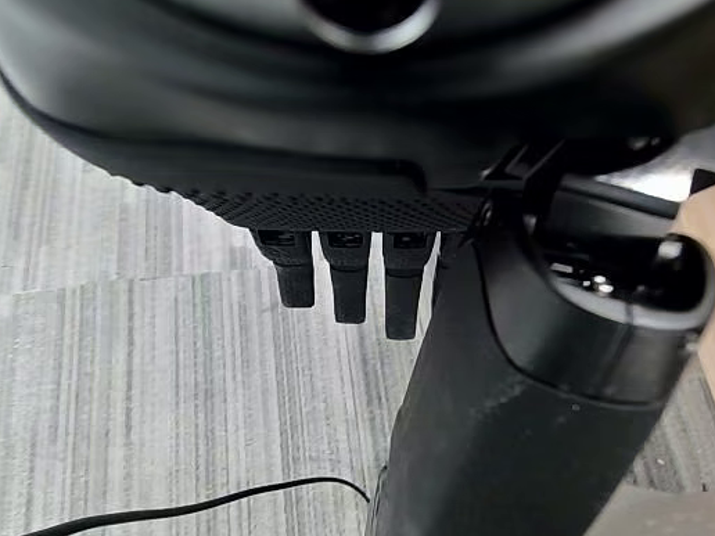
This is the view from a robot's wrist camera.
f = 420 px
depth of the point at x=15, y=259 ... 76.9 cm
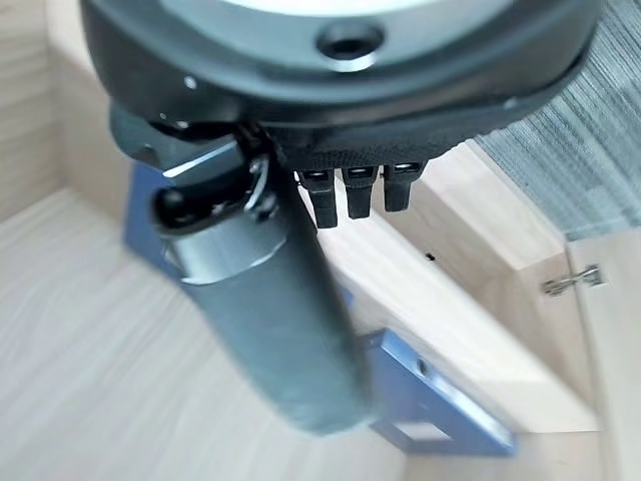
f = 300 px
depth of the point at x=599, y=262 ... 55.3 cm
